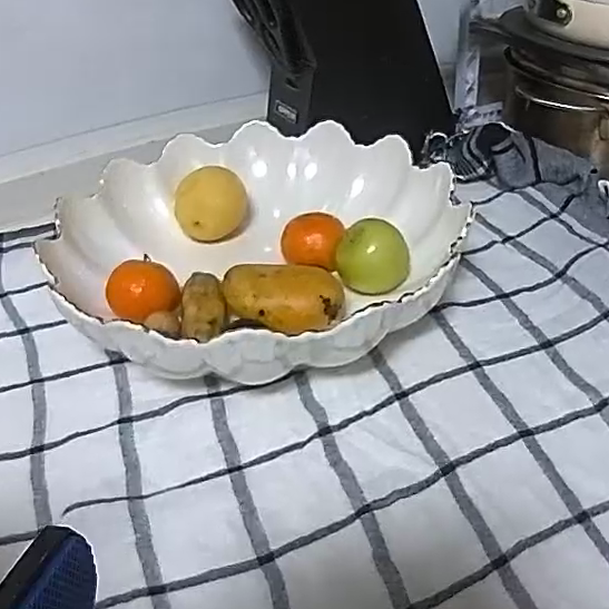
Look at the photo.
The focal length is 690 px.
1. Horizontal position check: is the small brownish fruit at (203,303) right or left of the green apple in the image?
Left
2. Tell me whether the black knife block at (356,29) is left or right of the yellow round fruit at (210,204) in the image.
Right
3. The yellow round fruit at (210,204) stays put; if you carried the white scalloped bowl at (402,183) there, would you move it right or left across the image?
Left
